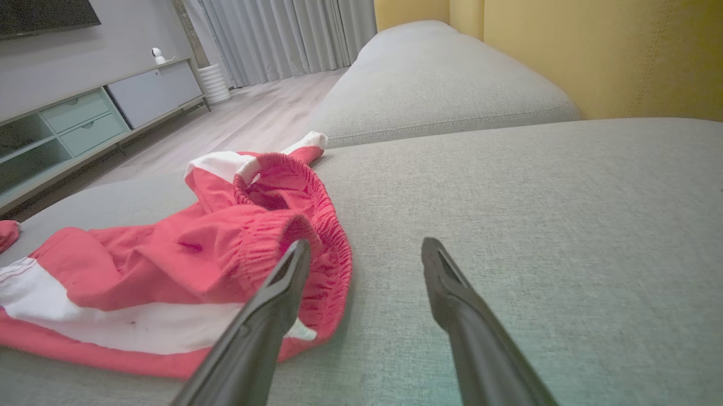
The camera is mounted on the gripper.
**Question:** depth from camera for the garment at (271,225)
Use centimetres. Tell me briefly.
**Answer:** About 14.1 cm from the camera.

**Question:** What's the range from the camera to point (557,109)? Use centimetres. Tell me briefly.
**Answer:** The camera is 46.9 cm from point (557,109).

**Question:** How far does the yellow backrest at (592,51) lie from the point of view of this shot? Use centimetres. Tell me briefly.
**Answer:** It's roughly 46.3 cm from the lens.

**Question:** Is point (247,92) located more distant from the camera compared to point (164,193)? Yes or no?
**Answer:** yes

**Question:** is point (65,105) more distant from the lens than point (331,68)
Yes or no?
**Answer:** no

